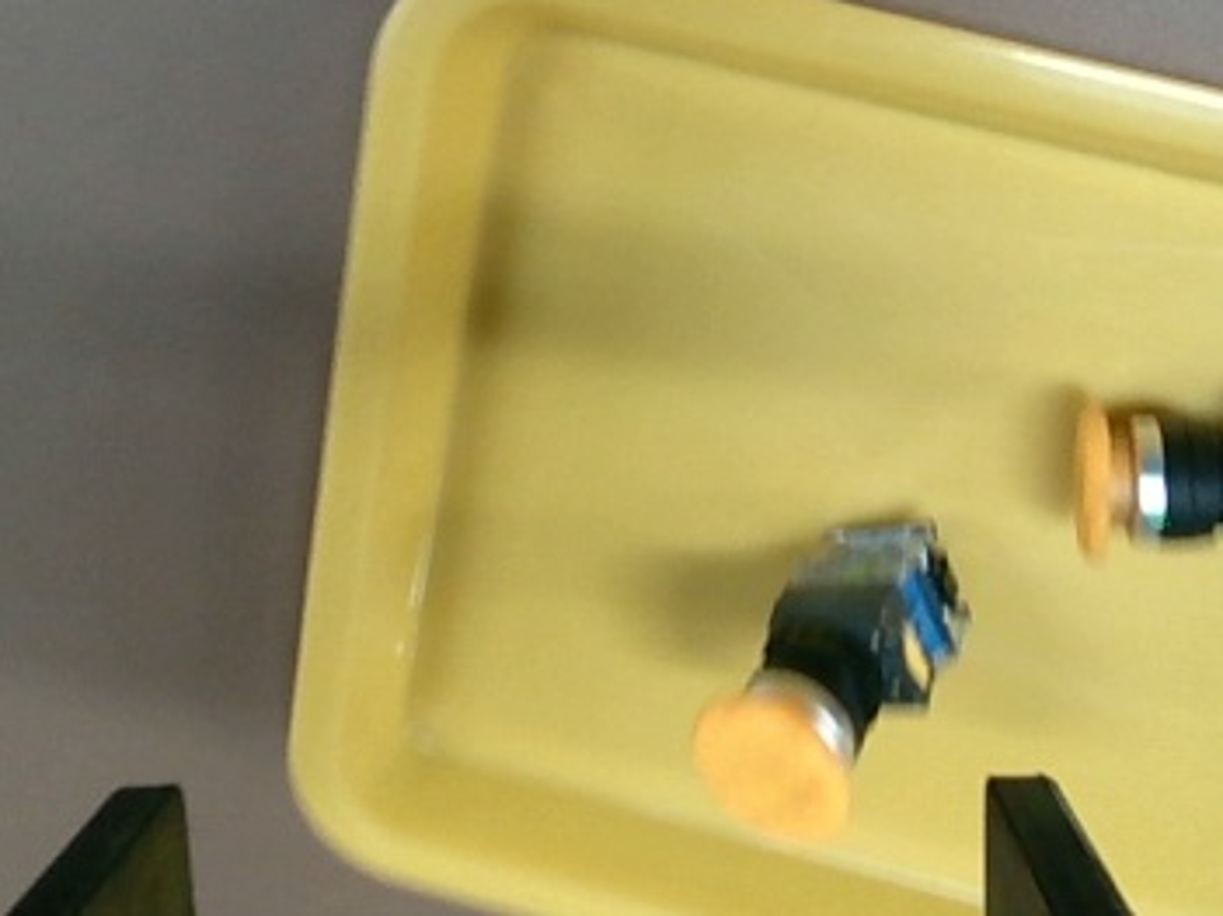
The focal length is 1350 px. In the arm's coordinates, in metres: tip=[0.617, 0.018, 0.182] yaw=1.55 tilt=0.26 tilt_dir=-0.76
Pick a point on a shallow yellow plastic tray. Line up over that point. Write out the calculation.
Shallow yellow plastic tray: at (733, 269)
Where the gripper would land: (756, 326)
Offset right in the image ~ -0.006 m
Offset up in the image ~ 0.015 m
Image right, in the arm's axes = (cos(yaw), sin(yaw)) = (cos(1.55), sin(1.55)) = (0.021, 1.000)
Image up, in the arm's axes = (-sin(yaw), cos(yaw)) = (-1.000, 0.021)
Move = offset right * image right + offset up * image up = -0.006 * (0.021, 1.000) + 0.015 * (-1.000, 0.021) = (-0.015, -0.006) m
Goal = tip + move = (0.617, 0.018) + (-0.015, -0.006) = (0.602, 0.012) m
Distance to move = sqrt((-0.015)**2 + (-0.006)**2) = 0.016 m
Lined up to begin with (within 0.02 m)? 0.016 < 0.02, so yes
